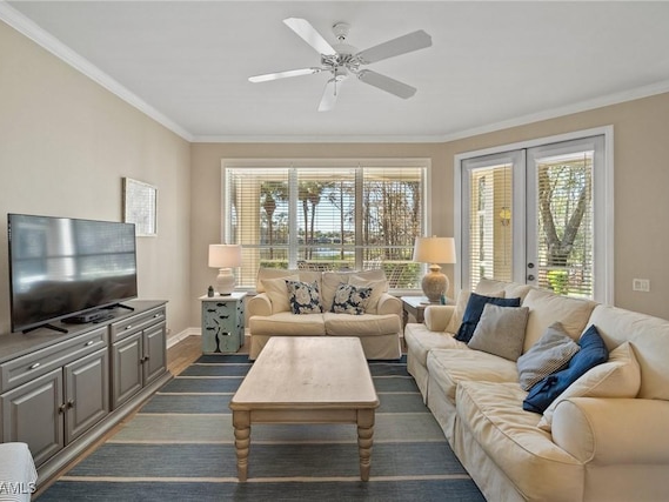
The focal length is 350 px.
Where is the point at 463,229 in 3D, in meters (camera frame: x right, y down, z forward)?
(1.72, -0.28, 4.63)

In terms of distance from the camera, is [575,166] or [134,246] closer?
[134,246]

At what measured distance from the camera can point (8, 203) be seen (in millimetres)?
2139

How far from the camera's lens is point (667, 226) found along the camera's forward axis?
318cm

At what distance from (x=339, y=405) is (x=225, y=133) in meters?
4.01

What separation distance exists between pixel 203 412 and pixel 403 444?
151cm

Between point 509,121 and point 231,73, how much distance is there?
3.20 meters

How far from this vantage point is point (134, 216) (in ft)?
11.4

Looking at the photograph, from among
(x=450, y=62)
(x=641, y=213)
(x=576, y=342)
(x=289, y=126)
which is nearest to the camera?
(x=576, y=342)

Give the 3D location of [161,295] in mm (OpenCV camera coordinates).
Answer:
(-2012, 520, 3993)

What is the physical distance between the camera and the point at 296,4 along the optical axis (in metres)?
2.08

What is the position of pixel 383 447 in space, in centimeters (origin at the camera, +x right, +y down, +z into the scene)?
(31, 125, 220)

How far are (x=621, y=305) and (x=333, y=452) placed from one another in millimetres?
3166

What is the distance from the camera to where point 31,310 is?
200cm

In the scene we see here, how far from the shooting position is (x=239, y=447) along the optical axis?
72.9 inches

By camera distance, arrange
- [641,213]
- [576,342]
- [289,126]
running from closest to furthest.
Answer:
[576,342] → [641,213] → [289,126]

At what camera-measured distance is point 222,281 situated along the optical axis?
13.7ft

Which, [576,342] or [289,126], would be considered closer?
[576,342]

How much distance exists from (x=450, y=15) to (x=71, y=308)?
10.3 feet

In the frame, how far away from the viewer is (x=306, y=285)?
413 centimetres

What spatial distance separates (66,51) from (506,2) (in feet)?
10.0

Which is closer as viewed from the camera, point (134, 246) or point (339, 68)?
point (339, 68)

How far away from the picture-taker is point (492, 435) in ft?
5.29
